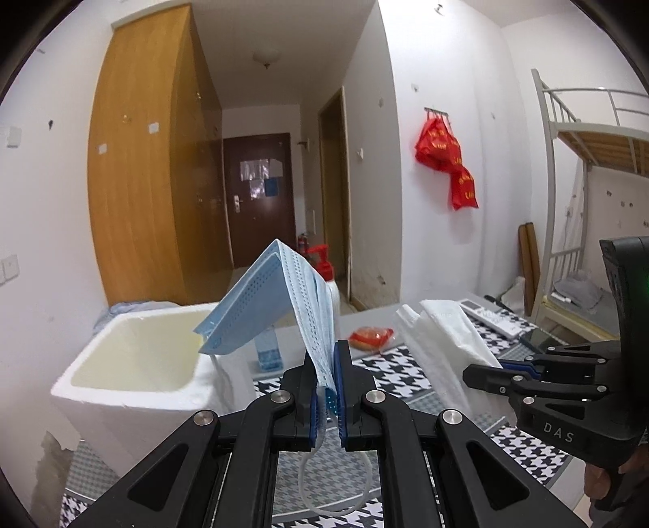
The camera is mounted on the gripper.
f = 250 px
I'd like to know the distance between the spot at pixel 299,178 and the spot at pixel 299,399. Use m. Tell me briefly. Roughly 3.89 metres in a straight line.
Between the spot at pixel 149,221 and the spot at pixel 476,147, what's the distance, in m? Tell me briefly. Close to 2.13 metres.
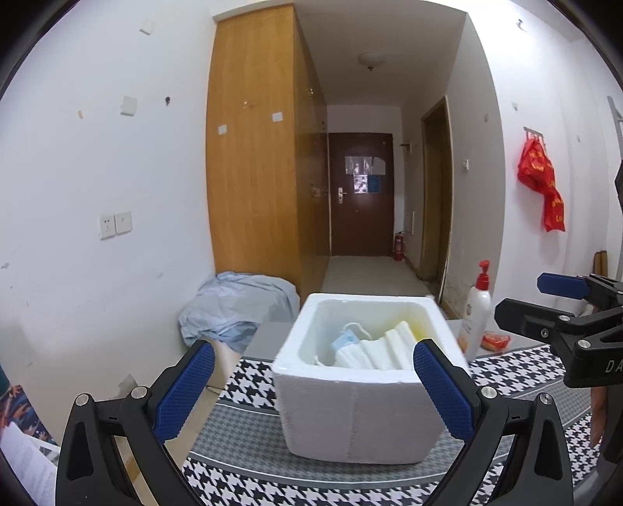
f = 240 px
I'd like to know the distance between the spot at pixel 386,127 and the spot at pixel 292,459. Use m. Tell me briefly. Roughly 4.10 metres in a straight line.
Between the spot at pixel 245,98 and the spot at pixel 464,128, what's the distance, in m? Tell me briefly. Close to 1.63 metres.
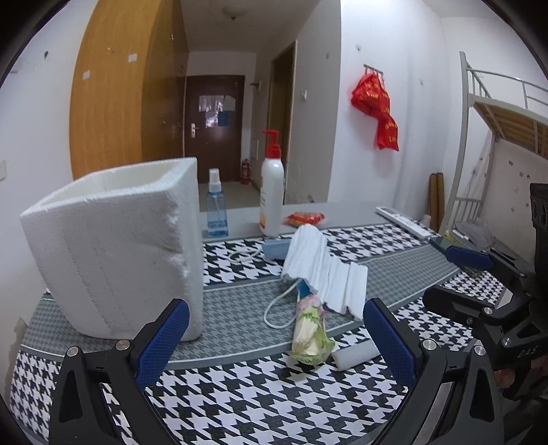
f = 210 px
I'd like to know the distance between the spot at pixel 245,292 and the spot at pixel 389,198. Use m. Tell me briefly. Roughly 1.83 metres in a straight line.
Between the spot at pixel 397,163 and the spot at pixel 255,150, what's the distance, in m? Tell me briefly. Close to 2.35 metres.
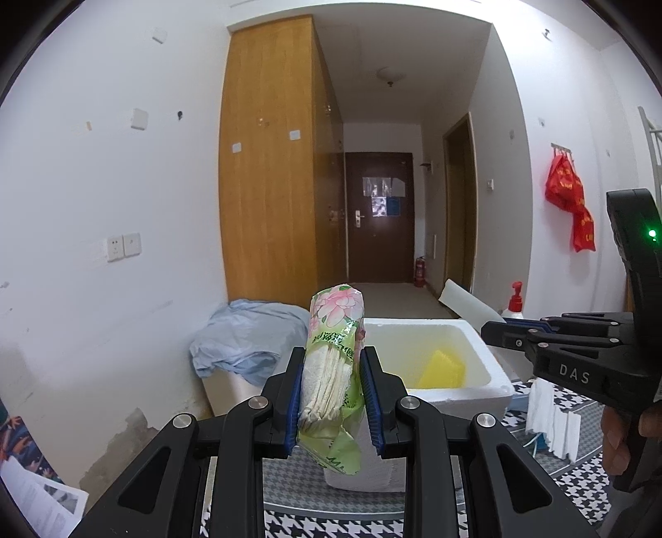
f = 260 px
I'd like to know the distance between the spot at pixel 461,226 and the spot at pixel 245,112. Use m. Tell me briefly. Roughly 2.40 metres in a straight line.
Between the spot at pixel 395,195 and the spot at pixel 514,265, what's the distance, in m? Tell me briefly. Close to 2.57 metres.
